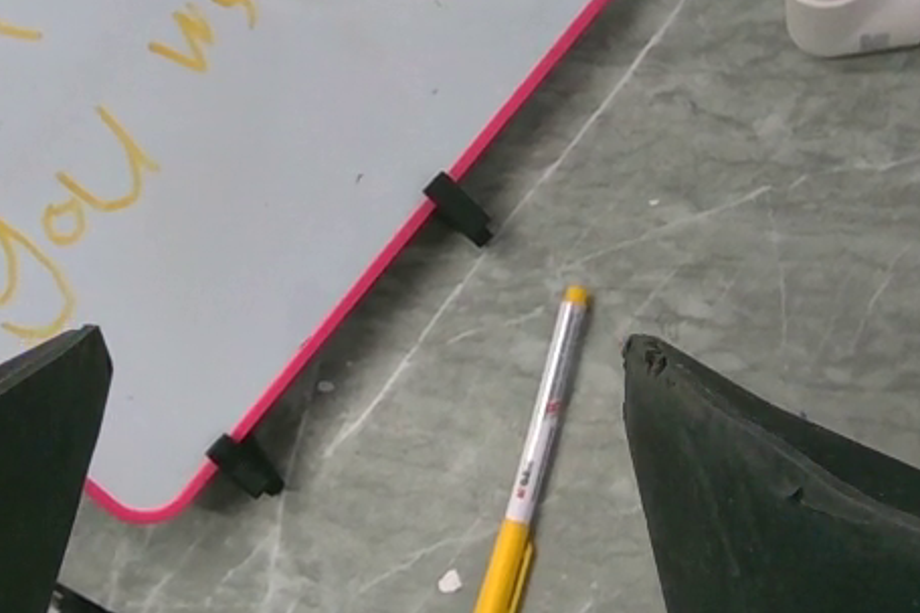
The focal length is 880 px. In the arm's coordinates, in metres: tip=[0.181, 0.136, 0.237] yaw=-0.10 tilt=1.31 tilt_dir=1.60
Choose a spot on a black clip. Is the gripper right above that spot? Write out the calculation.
Black clip: at (462, 213)
Where the gripper would land: (633, 502)
Error right in the image ≈ -0.055 m
Error up in the image ≈ 0.122 m
Image right, in the arm's axes = (cos(yaw), sin(yaw)) = (cos(-0.10), sin(-0.10)) = (0.995, -0.100)
Image up, in the arm's axes = (-sin(yaw), cos(yaw)) = (0.100, 0.995)
Move = error right · image right + error up · image up = -0.055 · (0.995, -0.100) + 0.122 · (0.100, 0.995) = (-0.043, 0.127) m
Target = tip + move = (0.181, 0.136) + (-0.043, 0.127) = (0.138, 0.263) m
Distance to move = √((-0.043)² + 0.127²) = 0.134 m
Lined up (within 0.02 m)? 0.134 ≥ 0.02, so no
